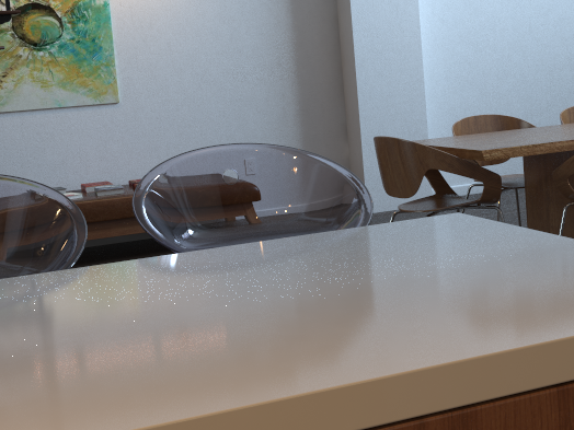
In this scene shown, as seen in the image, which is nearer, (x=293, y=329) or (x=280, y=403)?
(x=280, y=403)

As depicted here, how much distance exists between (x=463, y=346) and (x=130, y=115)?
6.67 meters

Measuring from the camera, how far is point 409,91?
7880 millimetres

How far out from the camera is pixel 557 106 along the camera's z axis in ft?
28.4

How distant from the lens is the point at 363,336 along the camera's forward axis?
1.15 meters

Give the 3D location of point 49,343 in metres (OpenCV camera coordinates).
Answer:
(-0.30, 0.16, 1.28)

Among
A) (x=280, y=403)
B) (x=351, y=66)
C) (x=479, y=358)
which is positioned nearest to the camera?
(x=280, y=403)

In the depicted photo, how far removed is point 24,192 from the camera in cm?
217

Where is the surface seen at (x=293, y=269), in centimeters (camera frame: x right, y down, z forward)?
(1, 9, 159)

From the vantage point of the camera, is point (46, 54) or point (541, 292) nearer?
point (541, 292)

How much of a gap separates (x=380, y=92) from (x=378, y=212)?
38.6 inches

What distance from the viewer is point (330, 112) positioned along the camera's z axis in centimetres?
801

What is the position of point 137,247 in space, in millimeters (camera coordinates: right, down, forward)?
(-1083, 235, 7287)

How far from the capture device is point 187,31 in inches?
299

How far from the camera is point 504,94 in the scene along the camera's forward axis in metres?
8.49

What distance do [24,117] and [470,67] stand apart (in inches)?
146

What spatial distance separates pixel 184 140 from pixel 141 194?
5538mm

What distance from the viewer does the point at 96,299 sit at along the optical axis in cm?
151

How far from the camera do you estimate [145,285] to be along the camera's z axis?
1580mm

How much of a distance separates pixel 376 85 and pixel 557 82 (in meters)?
1.95

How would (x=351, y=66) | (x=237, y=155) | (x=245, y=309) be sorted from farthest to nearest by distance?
(x=351, y=66)
(x=237, y=155)
(x=245, y=309)

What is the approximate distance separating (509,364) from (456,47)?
7.53 metres

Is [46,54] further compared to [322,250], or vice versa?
[46,54]
